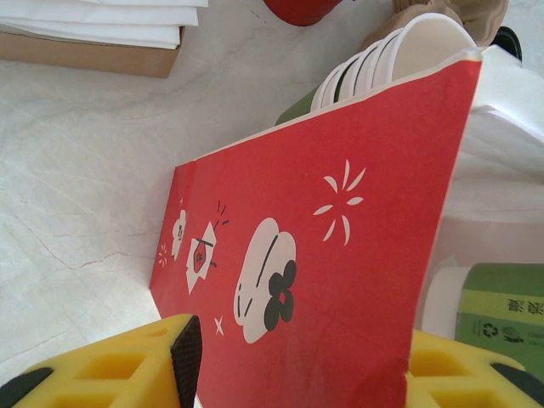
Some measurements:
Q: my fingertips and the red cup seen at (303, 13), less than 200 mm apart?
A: No
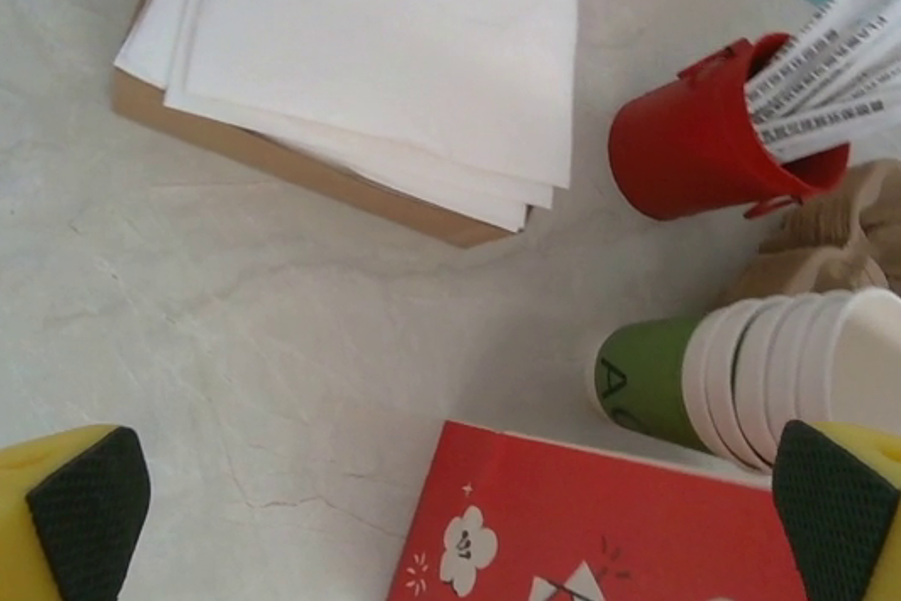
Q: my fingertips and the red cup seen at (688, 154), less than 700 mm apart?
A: Yes
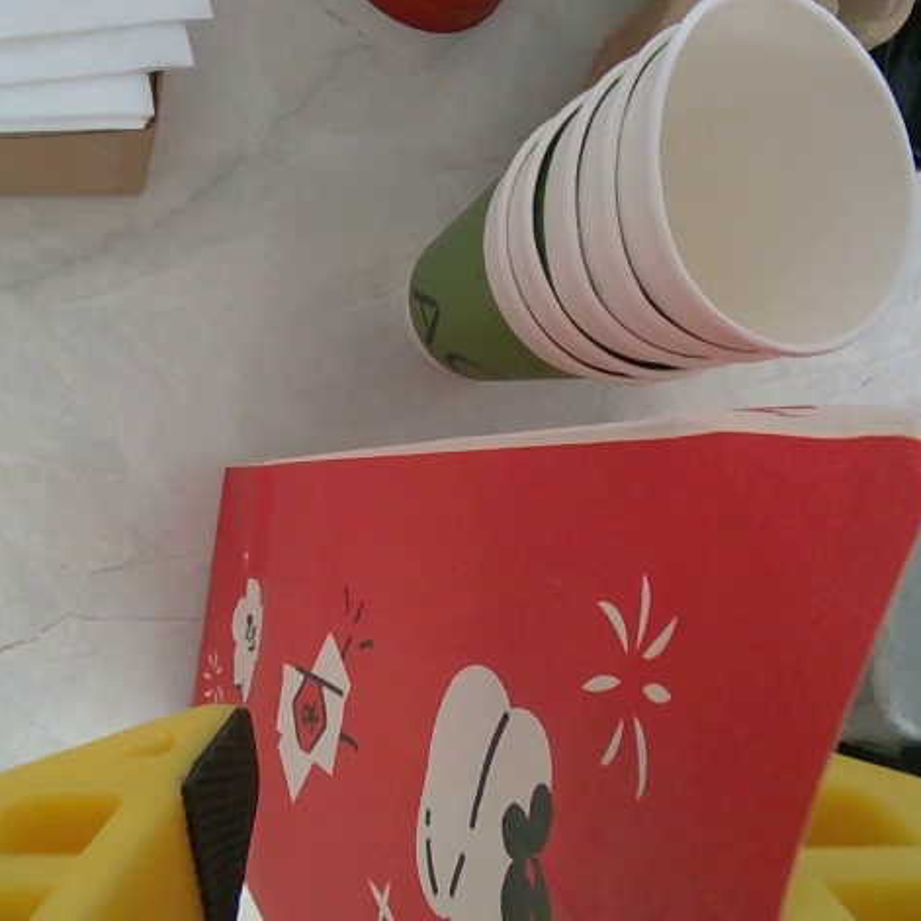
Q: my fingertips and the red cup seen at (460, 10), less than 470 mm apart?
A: Yes
